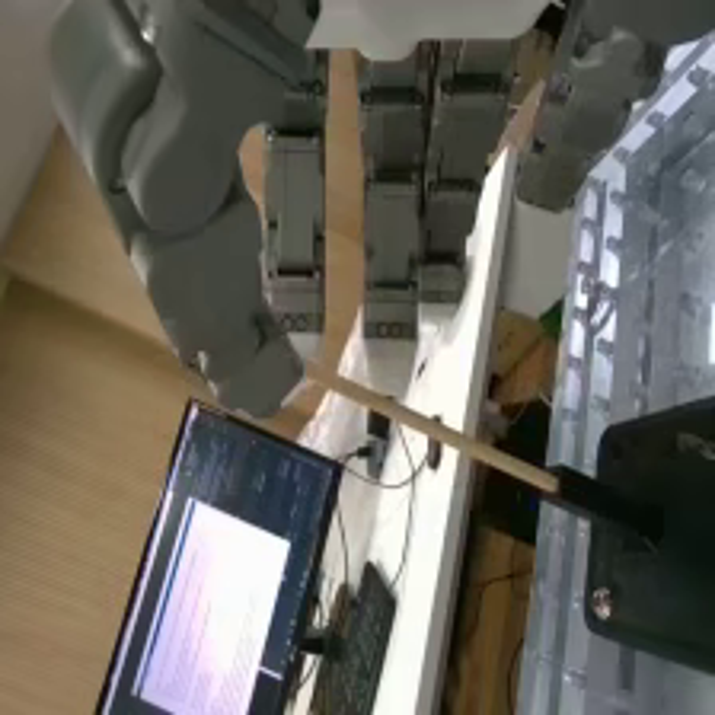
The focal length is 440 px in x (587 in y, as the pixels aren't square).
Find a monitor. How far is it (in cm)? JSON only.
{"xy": [218, 614], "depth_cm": 80.9}
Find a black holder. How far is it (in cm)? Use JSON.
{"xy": [649, 502], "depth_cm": 17.0}
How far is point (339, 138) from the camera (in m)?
3.031
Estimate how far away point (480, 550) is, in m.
1.693
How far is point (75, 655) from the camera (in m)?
2.294
